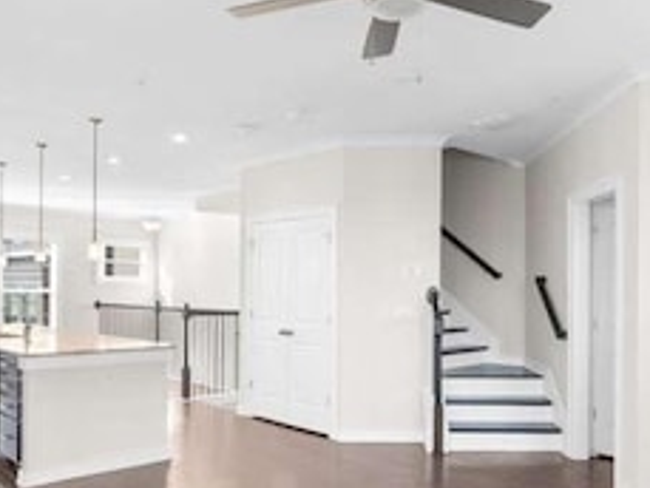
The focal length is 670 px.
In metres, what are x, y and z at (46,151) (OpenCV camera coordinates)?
(-2.84, -0.92, 7.03)

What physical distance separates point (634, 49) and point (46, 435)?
457 cm

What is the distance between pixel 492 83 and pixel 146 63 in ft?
7.51

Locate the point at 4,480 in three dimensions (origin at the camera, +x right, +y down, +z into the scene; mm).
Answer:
(-2264, 1702, 4707)

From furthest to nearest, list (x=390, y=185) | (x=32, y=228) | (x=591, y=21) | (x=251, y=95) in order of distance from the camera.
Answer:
(x=32, y=228)
(x=390, y=185)
(x=251, y=95)
(x=591, y=21)

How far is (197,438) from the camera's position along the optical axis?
606 cm

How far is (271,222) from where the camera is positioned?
697 cm

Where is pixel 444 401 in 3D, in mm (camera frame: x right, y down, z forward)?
(1092, 1440, 5888)

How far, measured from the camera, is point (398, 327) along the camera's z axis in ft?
19.9

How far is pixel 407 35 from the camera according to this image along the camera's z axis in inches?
149

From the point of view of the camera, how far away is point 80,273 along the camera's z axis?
37.3ft

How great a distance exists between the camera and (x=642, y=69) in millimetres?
4119

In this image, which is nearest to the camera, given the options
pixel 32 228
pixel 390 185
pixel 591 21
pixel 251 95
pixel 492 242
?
pixel 591 21

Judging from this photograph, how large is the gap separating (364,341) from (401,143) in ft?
6.11

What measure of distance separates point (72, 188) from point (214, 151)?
3559 millimetres

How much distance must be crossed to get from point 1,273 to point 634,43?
965 centimetres

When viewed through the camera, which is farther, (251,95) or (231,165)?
(231,165)

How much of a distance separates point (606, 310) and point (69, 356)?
164 inches

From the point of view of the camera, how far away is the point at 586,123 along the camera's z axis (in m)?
5.27

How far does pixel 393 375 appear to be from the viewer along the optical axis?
6.03 m

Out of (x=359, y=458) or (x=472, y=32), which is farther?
(x=359, y=458)

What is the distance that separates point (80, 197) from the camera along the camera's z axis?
1032 centimetres

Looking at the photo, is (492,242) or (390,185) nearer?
(390,185)
